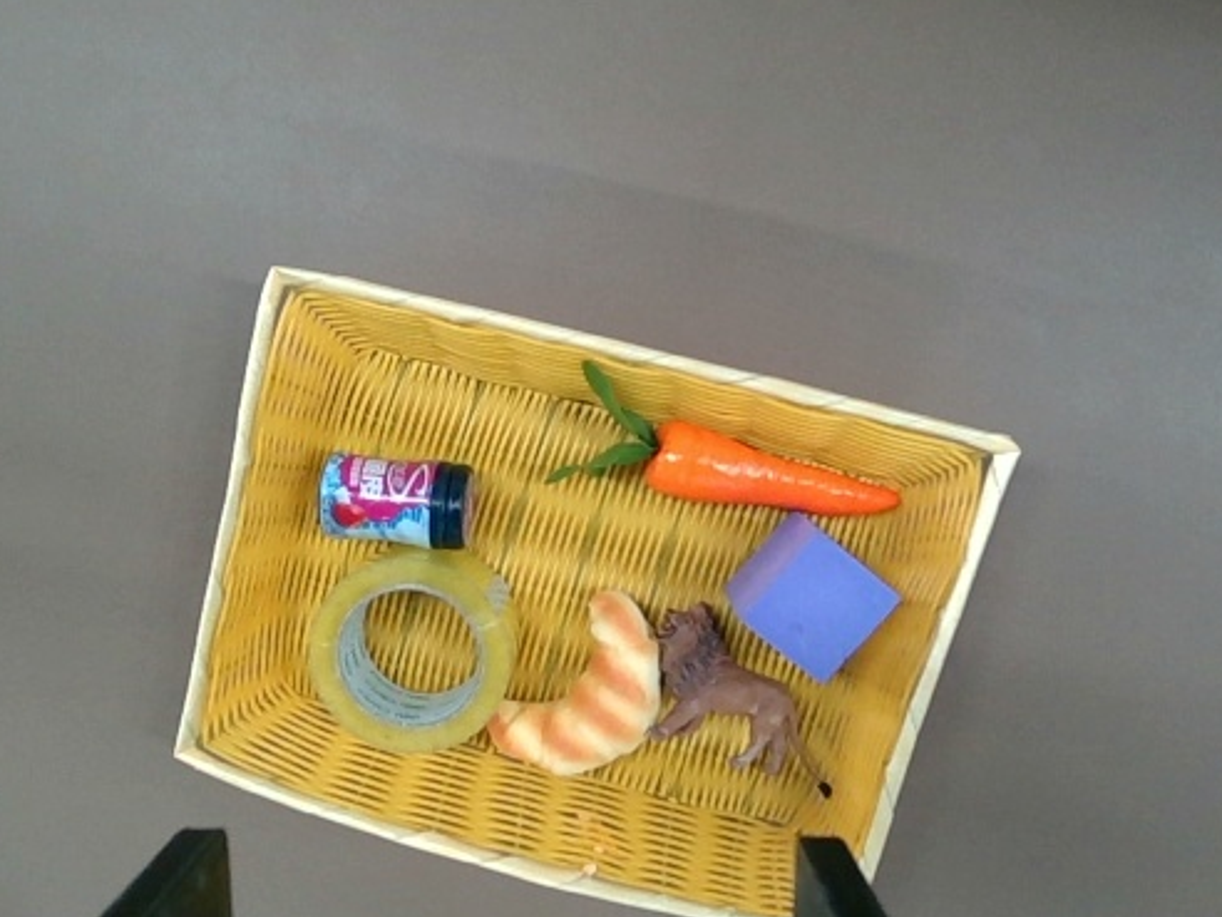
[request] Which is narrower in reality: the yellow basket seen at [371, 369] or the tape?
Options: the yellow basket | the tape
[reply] the tape
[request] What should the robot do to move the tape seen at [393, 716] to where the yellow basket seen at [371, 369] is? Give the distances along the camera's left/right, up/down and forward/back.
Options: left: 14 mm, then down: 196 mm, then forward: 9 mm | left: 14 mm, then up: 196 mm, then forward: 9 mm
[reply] left: 14 mm, then up: 196 mm, then forward: 9 mm
